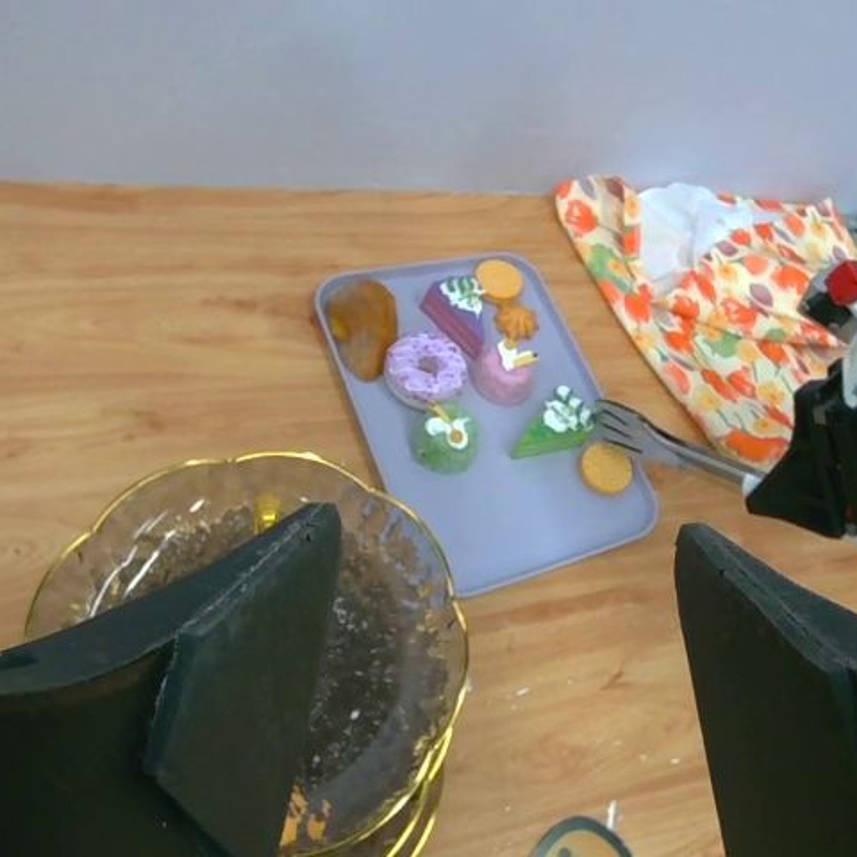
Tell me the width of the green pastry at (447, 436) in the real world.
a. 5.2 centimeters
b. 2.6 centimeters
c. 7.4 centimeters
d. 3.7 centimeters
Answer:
a. 5.2 centimeters
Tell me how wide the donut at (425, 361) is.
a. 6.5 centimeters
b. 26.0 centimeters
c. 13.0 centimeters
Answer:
a. 6.5 centimeters
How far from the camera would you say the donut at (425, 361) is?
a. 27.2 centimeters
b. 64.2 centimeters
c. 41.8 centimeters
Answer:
b. 64.2 centimeters
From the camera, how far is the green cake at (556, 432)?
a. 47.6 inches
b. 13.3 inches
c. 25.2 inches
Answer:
c. 25.2 inches
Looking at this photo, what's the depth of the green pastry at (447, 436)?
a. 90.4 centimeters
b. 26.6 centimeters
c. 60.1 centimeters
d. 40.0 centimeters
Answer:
c. 60.1 centimeters
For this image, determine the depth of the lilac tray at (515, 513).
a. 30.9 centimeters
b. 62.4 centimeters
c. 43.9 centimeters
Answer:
b. 62.4 centimeters
